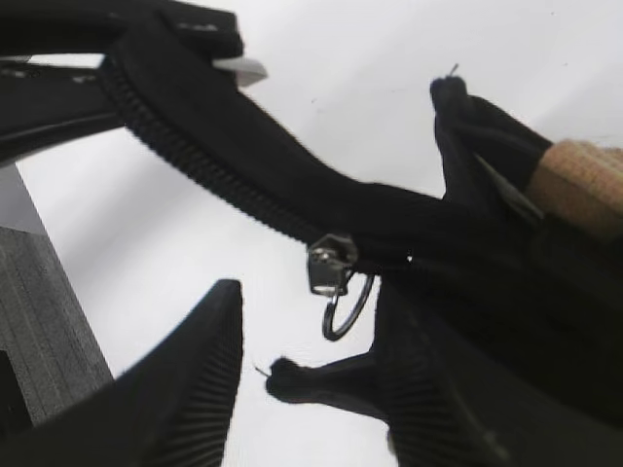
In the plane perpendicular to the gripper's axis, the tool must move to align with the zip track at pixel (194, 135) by 2 cm left and 5 cm up.
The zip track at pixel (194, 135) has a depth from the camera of 9 cm.
